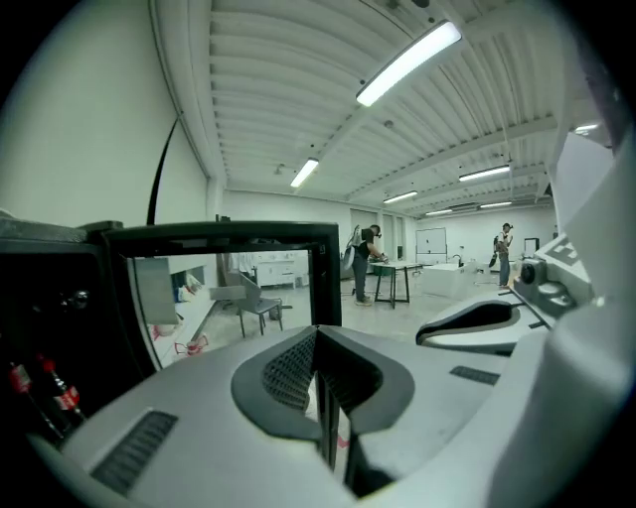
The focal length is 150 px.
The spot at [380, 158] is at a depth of 262 cm.
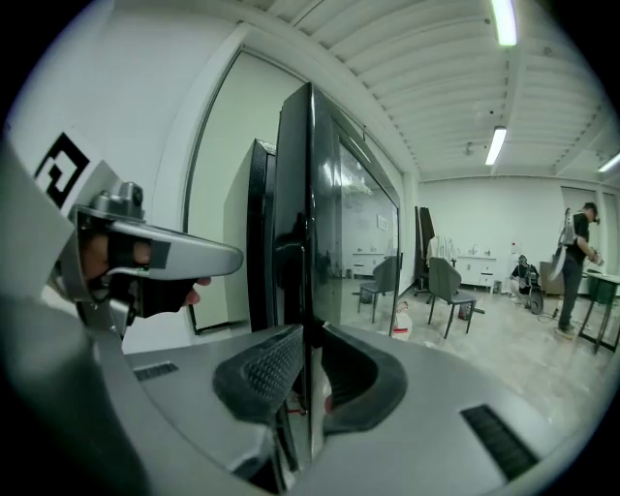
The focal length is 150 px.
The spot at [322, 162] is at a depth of 10 cm.
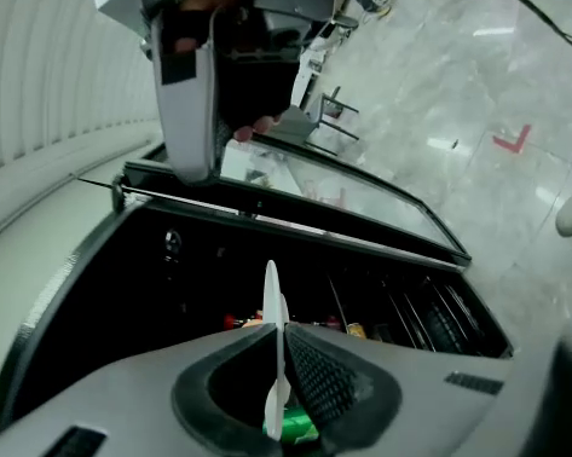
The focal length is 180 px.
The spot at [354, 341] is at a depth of 8 cm.
